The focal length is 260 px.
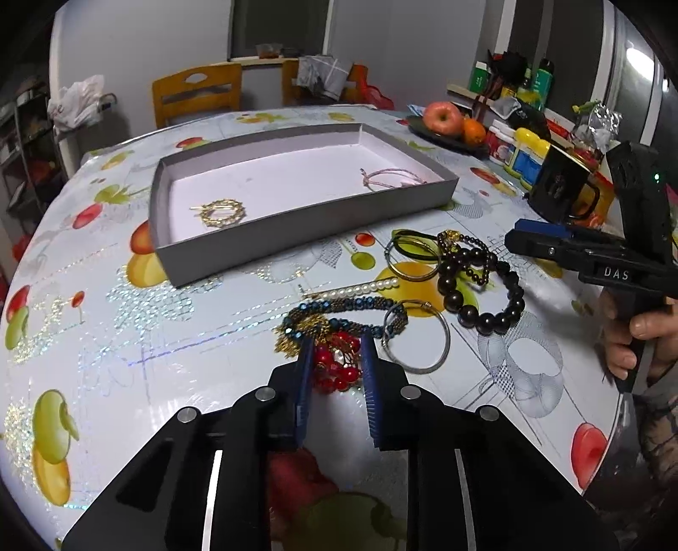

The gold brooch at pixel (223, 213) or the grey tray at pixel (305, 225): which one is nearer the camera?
The grey tray
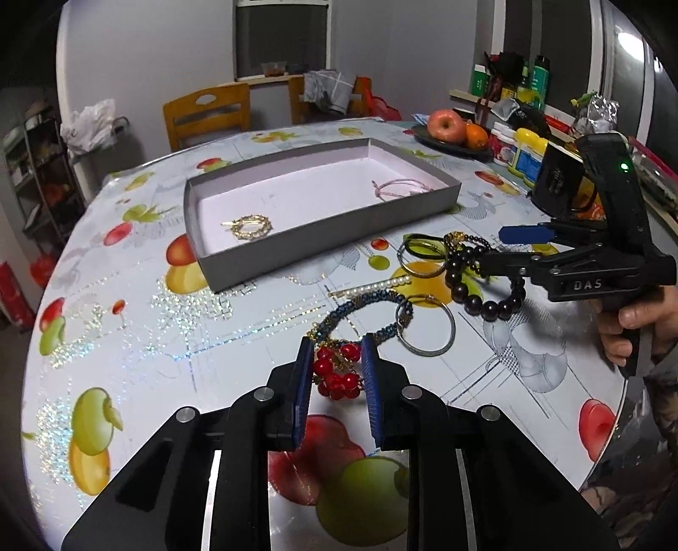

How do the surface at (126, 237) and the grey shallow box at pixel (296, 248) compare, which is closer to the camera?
The grey shallow box at pixel (296, 248)
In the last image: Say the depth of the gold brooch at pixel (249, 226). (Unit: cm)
25.3 cm
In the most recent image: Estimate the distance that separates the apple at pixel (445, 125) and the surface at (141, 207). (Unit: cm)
58.5 cm
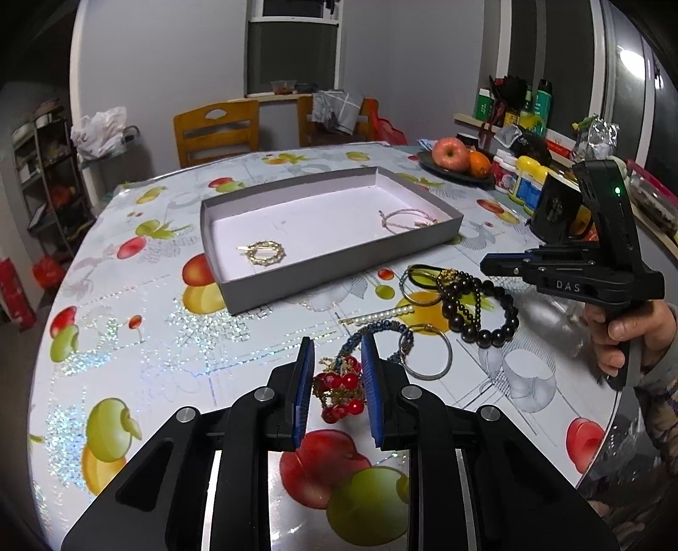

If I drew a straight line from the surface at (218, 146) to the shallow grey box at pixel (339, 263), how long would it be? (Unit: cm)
114.0 cm
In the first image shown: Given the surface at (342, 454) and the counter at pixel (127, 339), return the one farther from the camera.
The counter at pixel (127, 339)
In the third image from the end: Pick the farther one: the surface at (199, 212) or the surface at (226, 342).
The surface at (199, 212)
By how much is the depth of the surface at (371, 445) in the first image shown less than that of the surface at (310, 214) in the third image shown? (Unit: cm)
23.7 cm
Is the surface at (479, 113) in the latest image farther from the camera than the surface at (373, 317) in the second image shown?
Yes
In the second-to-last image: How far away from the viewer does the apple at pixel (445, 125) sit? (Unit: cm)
44.5 cm
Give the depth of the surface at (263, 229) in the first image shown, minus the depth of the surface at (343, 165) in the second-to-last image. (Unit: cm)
-21.1 cm
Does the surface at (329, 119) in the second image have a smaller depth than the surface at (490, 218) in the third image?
No
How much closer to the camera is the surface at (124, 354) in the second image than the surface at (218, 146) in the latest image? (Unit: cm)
86.5 cm
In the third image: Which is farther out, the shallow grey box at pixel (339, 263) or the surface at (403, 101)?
The surface at (403, 101)
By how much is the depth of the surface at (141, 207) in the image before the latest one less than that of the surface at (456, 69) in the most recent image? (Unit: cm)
52.4 cm
